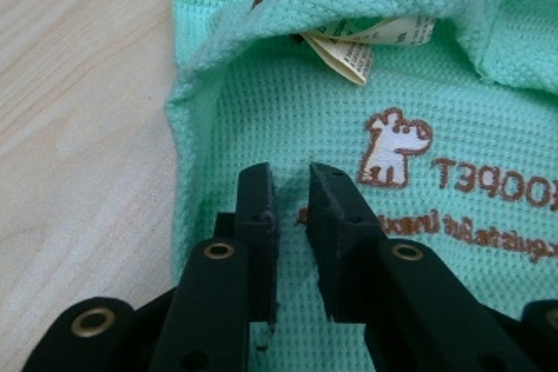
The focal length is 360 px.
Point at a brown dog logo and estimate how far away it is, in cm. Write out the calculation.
Position in the image: (400, 135)
Endpoints: (370, 144), (423, 152)
Span in pixels = √((423 - 370)² + (152 - 144)²) = 54 px
True span ≈ 1.5 cm
Distance from the camera = focal length · true span / span in pixels = 360 · 1.5 / 54 = 10.0 cm
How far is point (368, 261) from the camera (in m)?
0.07
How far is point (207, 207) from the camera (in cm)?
9.8
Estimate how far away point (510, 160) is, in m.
0.10
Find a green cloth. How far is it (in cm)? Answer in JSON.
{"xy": [497, 94], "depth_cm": 11.0}
